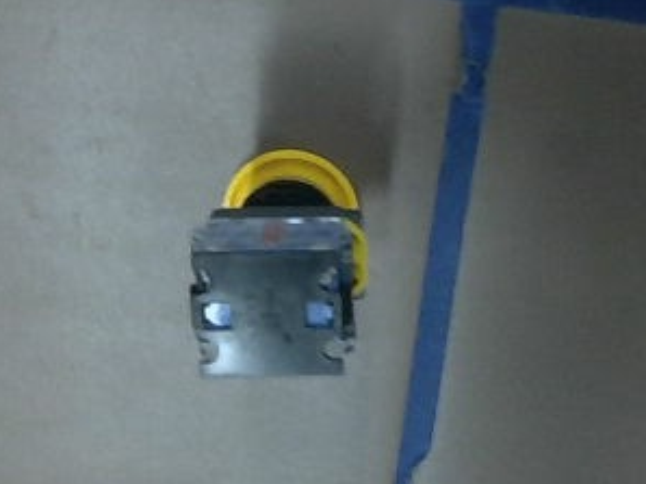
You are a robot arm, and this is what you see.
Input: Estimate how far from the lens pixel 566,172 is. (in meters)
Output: Around 0.288 meters.
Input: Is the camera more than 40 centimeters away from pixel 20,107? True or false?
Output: False.
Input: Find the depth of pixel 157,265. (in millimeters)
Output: Around 302 millimeters.
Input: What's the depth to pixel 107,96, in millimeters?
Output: Around 286 millimeters.
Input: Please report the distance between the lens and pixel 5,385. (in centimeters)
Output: Around 31.7 centimeters.
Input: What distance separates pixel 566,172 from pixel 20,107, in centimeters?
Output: Around 15.7 centimeters.
